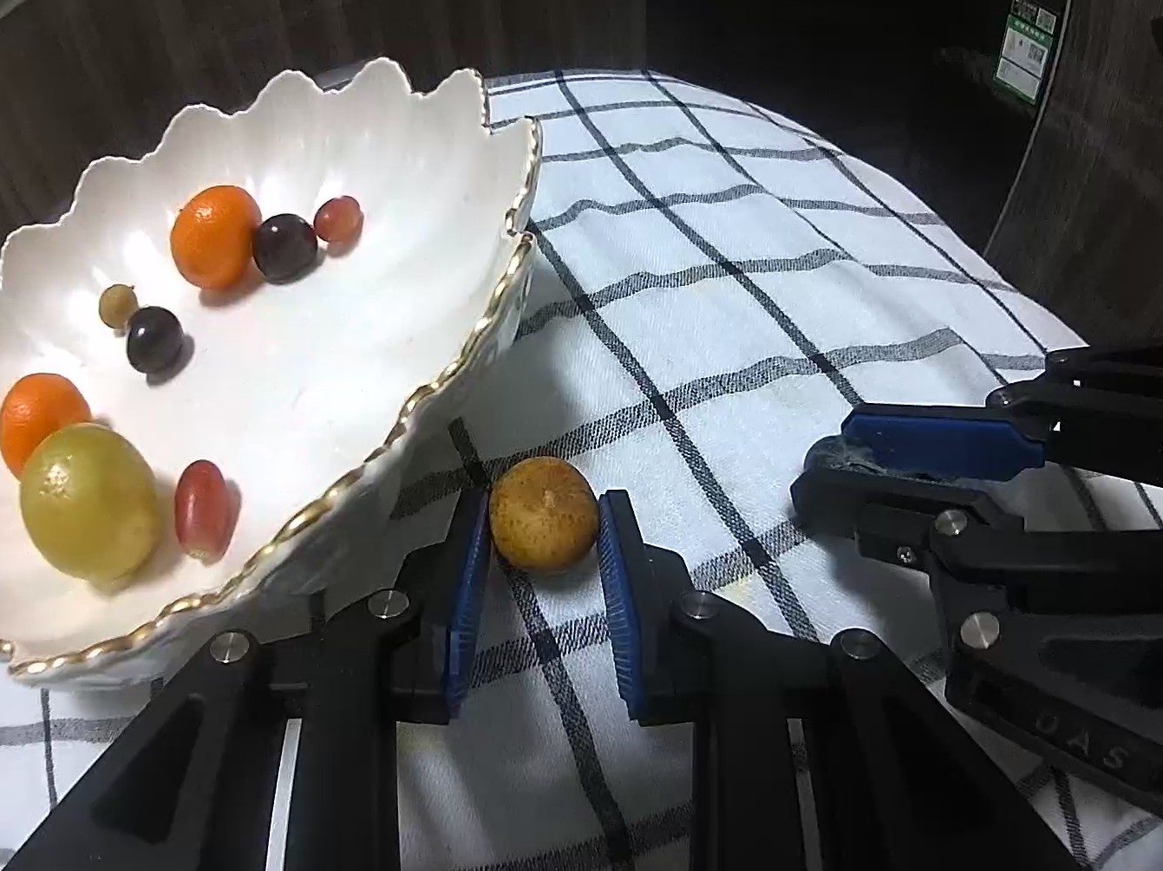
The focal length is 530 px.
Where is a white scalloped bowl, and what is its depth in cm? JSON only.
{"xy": [310, 385], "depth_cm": 17.0}
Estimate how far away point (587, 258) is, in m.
0.207
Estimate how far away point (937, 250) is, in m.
0.191
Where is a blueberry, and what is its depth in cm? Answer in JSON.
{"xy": [281, 243], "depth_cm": 19.5}
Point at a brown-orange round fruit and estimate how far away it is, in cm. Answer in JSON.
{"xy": [209, 240], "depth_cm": 18.2}
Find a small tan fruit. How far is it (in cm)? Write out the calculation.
Pixel: (541, 498)
Edges: (543, 457), (543, 570)
Size in pixels = 570 − 457 = 113 px
True size ≈ 2.6 cm
Depth = focal length × true size ÷ size in pixels = 530 × 2.6 ÷ 113 = 12.2 cm
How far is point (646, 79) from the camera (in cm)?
32.1
